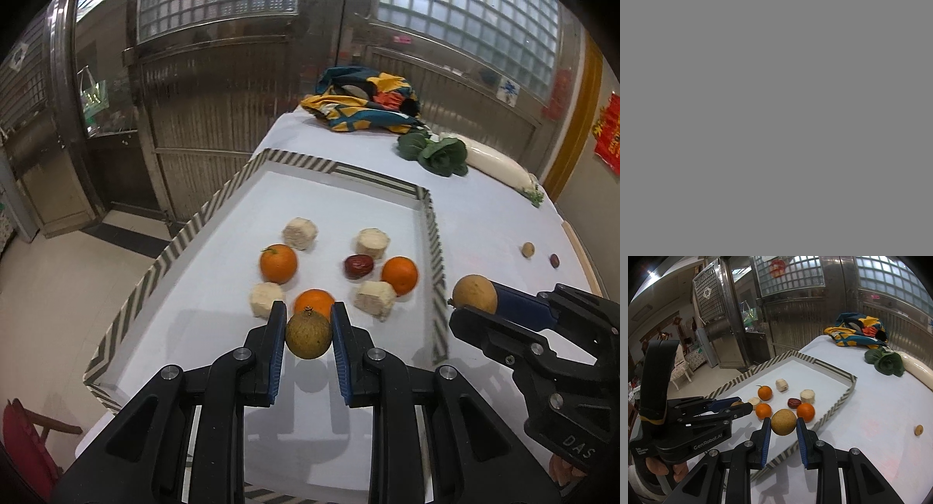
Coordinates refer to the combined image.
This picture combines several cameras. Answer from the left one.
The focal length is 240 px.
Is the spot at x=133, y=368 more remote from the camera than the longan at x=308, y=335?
yes
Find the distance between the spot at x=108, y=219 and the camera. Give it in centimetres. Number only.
132.2
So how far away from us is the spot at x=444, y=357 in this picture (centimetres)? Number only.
13.1
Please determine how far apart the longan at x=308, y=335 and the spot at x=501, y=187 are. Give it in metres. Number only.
0.591
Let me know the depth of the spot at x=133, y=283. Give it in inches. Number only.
40.3
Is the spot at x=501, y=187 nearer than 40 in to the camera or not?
yes
